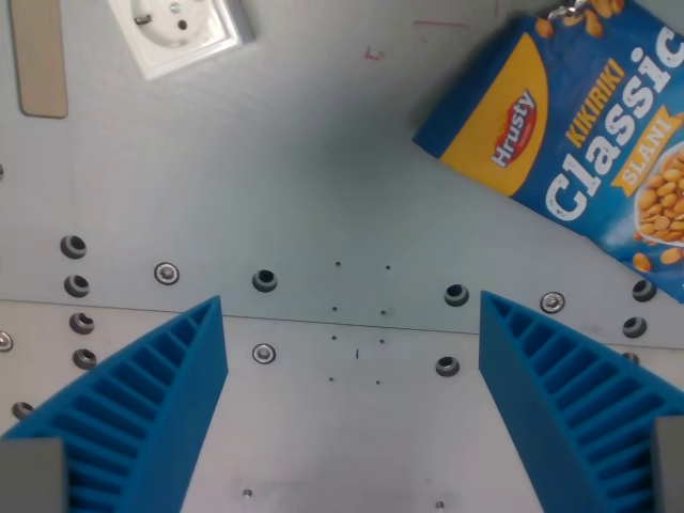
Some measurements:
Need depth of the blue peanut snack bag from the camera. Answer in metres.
0.387
